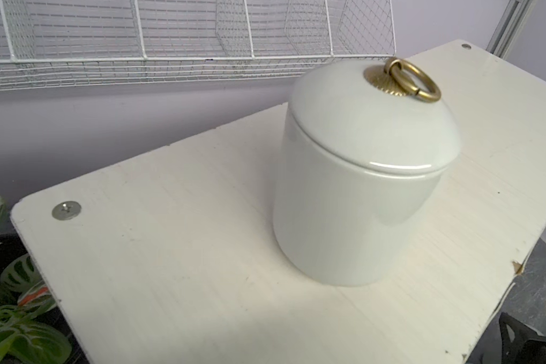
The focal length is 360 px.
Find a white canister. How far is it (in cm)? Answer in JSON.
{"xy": [372, 135], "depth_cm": 13.0}
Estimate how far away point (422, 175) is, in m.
0.13
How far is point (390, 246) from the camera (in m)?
0.16
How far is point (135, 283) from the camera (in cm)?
16.0
